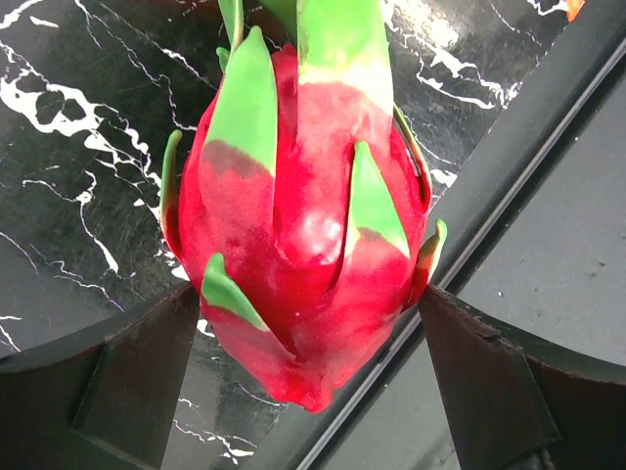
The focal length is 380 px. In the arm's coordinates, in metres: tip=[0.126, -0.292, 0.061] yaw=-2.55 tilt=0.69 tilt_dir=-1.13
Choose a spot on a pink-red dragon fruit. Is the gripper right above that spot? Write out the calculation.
Pink-red dragon fruit: at (294, 224)
Where the gripper would land: (309, 288)
Offset right in the picture: about -0.010 m
Offset up in the picture: about 0.032 m
Picture right, in the arm's axes = (cos(yaw), sin(yaw)) = (cos(-2.55), sin(-2.55)) = (-0.830, -0.558)
Picture up, in the arm's axes = (-sin(yaw), cos(yaw)) = (0.558, -0.830)
Move = offset right * picture right + offset up * picture up = -0.010 * (-0.830, -0.558) + 0.032 * (0.558, -0.830) = (0.026, -0.021) m
New position = tip + move = (0.126, -0.292) + (0.026, -0.021) = (0.152, -0.313) m
Length of the move = sqrt(0.026^2 + (-0.021)^2) = 0.033 m
Lined up (within 0.02 m)? 0.033 >= 0.02, so no
